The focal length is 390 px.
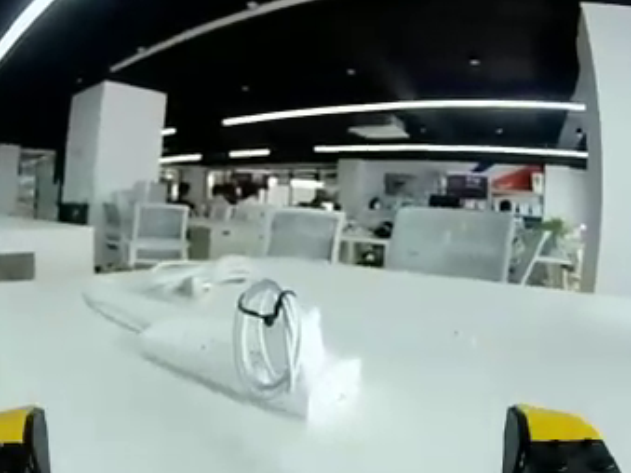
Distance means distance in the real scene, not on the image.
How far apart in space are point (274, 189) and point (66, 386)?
450.6cm

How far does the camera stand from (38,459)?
0.07m

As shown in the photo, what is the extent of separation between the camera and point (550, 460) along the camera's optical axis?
69mm

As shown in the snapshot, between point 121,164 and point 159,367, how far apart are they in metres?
4.16

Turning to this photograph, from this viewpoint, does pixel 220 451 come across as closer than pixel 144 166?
Yes

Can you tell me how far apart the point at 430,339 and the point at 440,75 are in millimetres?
3924

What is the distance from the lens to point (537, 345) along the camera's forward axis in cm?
45.9

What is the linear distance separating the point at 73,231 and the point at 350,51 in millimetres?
2993

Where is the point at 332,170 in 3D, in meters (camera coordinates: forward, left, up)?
(4.699, -0.206, 0.794)

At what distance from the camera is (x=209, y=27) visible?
10.316ft

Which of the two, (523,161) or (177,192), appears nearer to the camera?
(523,161)

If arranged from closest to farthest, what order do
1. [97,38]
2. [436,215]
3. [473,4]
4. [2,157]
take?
1. [436,215]
2. [473,4]
3. [97,38]
4. [2,157]

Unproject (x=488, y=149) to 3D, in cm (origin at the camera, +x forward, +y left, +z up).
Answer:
(421.8, -203.2, 100.5)

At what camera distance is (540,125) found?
3.97 m

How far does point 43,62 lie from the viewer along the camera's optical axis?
3.73 metres

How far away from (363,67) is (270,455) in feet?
13.57

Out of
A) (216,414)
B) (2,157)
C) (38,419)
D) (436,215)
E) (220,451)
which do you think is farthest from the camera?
(2,157)

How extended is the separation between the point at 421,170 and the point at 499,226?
11.281 ft

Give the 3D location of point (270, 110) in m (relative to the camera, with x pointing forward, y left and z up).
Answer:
(4.678, 0.532, 1.555)

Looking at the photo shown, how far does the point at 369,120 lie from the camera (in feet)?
14.85

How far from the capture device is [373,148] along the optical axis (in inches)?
180.90

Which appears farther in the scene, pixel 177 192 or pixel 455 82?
pixel 177 192

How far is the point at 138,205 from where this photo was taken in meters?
2.98
